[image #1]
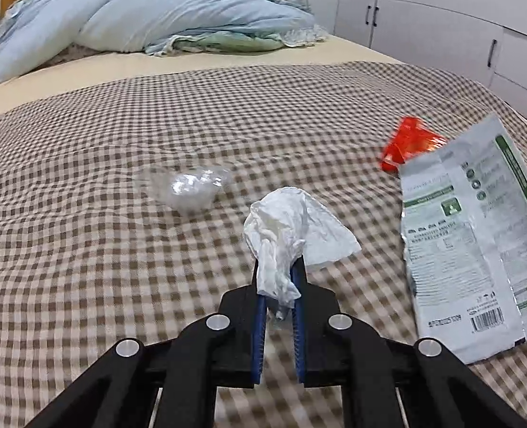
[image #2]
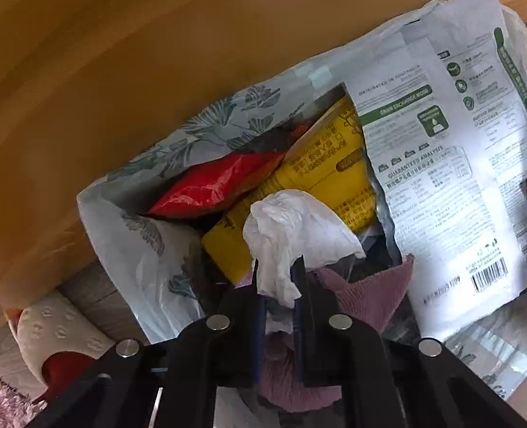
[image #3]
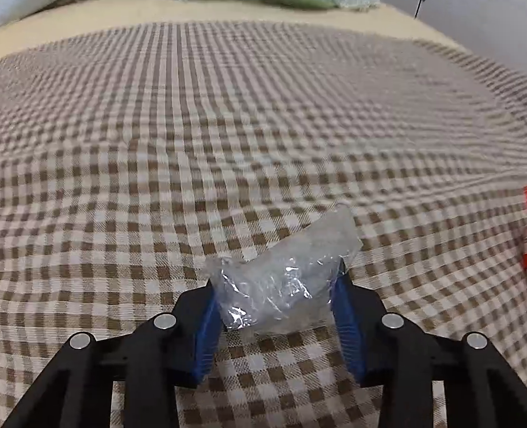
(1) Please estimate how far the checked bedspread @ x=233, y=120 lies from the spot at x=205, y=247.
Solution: about 11.2 cm
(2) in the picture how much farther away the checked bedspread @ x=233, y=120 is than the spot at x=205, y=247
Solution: about 7.1 cm
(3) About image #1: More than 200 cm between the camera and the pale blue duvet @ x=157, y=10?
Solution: no
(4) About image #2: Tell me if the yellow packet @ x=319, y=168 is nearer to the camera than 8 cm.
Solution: no
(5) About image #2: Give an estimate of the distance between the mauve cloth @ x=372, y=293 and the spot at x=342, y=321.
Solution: about 2.9 cm
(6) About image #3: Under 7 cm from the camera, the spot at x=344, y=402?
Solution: no
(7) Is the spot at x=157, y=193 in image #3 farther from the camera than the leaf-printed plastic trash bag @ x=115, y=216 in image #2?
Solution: yes
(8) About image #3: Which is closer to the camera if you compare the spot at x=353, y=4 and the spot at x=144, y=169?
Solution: the spot at x=144, y=169
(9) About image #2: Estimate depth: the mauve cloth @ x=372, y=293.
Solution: about 9.7 cm
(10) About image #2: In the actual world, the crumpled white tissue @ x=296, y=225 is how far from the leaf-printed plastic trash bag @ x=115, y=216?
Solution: about 7.9 cm
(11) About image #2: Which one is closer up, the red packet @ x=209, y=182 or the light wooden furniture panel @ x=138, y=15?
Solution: the light wooden furniture panel
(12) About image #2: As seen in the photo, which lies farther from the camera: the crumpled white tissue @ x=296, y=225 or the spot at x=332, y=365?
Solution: the crumpled white tissue @ x=296, y=225
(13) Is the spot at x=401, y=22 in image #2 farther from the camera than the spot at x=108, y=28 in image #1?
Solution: no
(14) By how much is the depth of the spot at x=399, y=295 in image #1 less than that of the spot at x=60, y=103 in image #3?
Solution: 3.1 cm
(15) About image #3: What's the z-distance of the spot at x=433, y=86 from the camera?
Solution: about 32.1 cm
